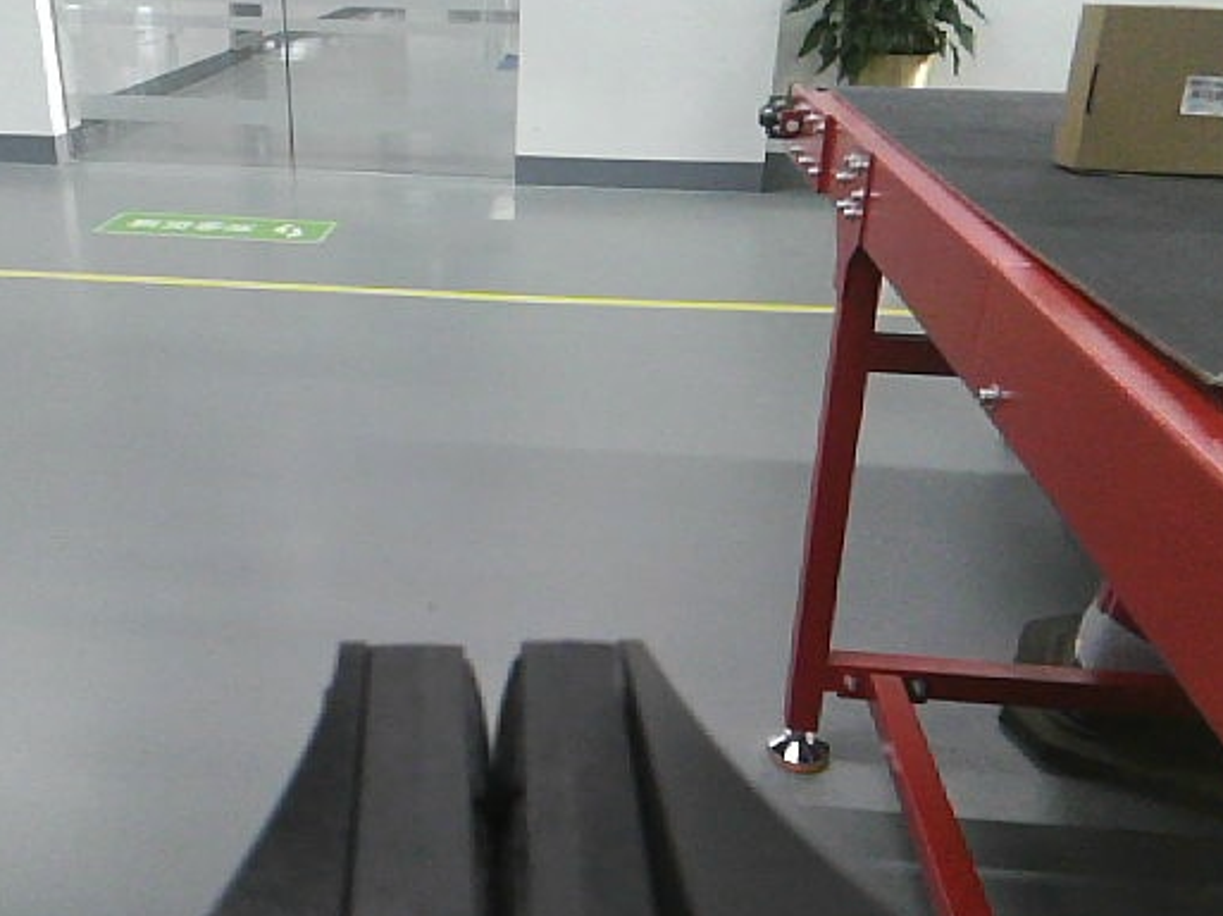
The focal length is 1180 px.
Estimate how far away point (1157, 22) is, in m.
1.00
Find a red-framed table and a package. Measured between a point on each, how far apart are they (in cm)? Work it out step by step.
Red-framed table: pixel (1062, 332), depth ≈ 70.7 cm
Package: pixel (1162, 89), depth ≈ 101.6 cm
Difference across the image ≈ 32.6 cm
Depth difference = 101.6 - 70.7 = 30.9 cm
Total distance = √(difference across the image² + depth difference²) = √(32.6² + 30.9²) = 44.9 cm
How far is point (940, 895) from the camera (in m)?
1.17
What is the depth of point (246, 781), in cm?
142.2
